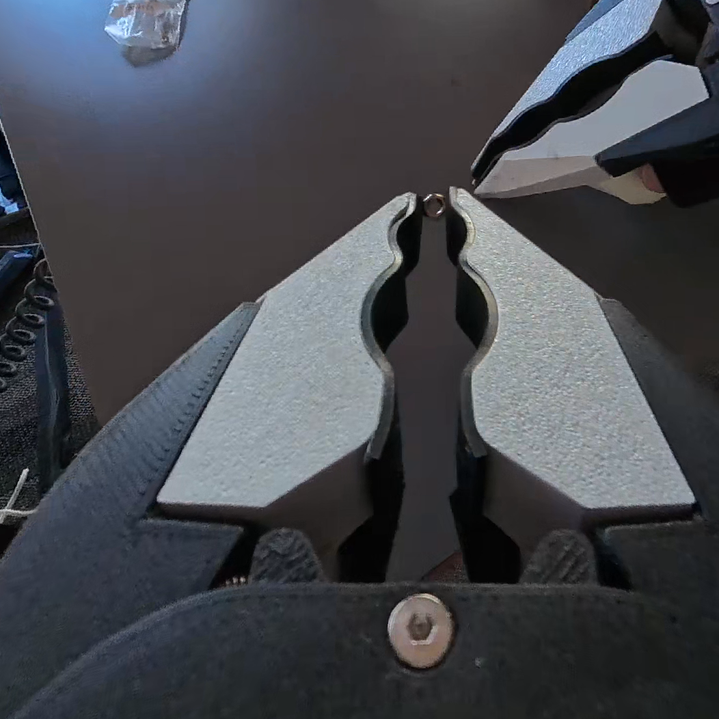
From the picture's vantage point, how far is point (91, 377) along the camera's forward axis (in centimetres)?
22.7

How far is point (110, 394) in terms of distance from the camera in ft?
0.730

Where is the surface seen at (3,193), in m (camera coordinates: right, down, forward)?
(-0.961, -0.485, 1.620)

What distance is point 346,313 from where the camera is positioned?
3.73 inches

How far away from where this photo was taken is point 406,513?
0.190 metres

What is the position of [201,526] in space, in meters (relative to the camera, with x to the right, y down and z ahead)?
(-0.017, 0.018, 0.071)

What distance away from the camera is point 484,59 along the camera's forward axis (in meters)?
0.266

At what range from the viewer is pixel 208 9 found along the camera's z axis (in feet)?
1.022

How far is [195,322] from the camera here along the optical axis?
22.9 cm

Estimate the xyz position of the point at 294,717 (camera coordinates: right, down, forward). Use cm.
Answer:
(-0.4, 2.8, 5.3)

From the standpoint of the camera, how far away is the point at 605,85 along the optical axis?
18.9cm

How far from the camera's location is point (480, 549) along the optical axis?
0.186 meters
